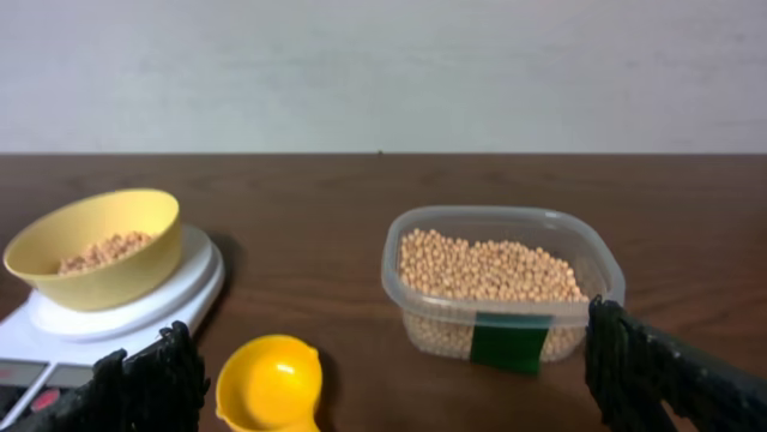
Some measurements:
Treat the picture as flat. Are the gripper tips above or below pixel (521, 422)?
above

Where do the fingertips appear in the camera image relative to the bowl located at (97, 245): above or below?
below

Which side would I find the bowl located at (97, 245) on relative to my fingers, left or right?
left

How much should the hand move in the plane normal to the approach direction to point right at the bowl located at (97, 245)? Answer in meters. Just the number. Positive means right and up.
(-0.250, -0.095)

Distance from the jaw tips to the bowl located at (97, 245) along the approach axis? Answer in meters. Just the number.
0.223

